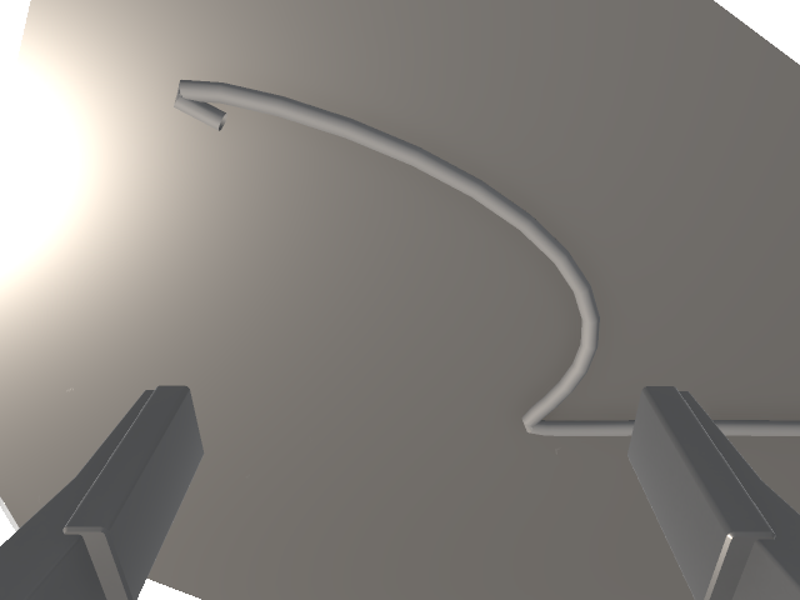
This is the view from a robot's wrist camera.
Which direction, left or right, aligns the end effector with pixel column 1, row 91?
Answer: left
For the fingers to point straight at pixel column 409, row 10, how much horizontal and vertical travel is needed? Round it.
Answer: 0 in to the left / 3 in up
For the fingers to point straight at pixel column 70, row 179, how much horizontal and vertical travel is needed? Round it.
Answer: 5 in to the left / 1 in up
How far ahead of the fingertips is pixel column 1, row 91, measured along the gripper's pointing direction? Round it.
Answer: 4 in
